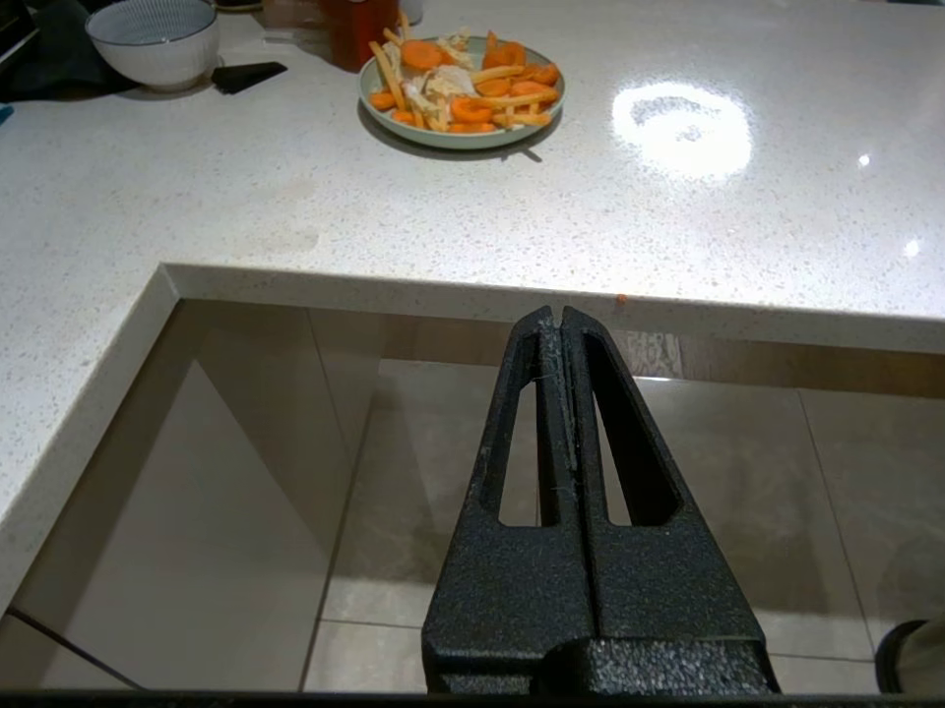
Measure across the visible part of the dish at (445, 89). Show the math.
Physical size ≈ 19.6 cm
Endpoints: (359, 89), (564, 89)
Size in pixels = 564 − 359 = 205 px
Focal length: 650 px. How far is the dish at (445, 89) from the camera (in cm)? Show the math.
Depth = focal length × physical size / size in pixels = 650 × 19.6 / 205 = 62.1 cm
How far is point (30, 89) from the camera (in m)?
0.600
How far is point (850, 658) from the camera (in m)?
1.132
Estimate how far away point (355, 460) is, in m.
1.252
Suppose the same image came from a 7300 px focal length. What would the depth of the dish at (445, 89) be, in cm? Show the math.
Depth = focal length × physical size / size in pixels = 7300 × 19.6 / 205 = 698.0 cm
